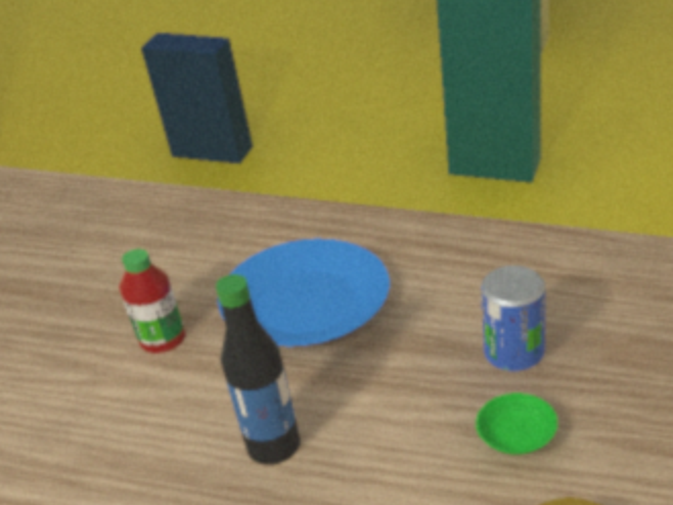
**Question:** Of the plate at (313, 289) and the bottle at (256, 377), is the latter farther from the camera?
**Answer:** No.

**Question:** Tell me how far into the scene the can at (514, 317) sits, measured from the camera. Give it in cm. Answer in a sentence.
**Answer:** Along the camera's viewing axis, the can at (514, 317) is 109.8 cm out.

**Question:** Distance between the plate at (313, 289) and the surface at (671, 360) please
Give it in cm. Answer in a sentence.
**Answer:** Going straight from the plate at (313, 289) to the surface at (671, 360) covers 47.7 cm.

